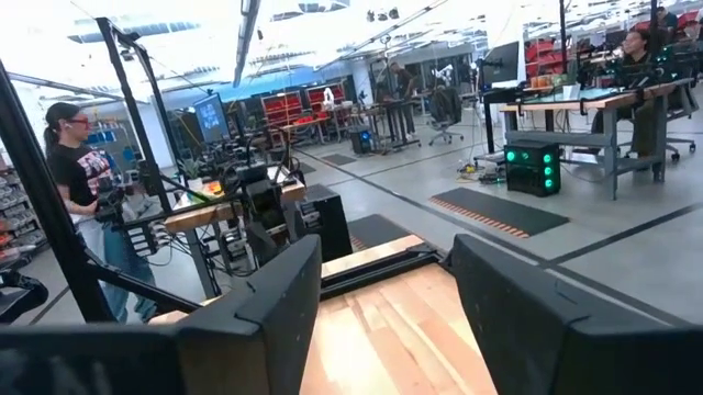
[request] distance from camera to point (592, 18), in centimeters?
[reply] about 431.6 centimeters
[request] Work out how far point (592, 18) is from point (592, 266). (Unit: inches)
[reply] about 144.5 inches
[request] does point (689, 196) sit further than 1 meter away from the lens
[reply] yes
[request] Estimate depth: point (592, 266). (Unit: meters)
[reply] about 2.236 meters
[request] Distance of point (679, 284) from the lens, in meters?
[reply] about 1.910 meters
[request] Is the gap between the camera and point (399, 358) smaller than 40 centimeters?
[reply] no
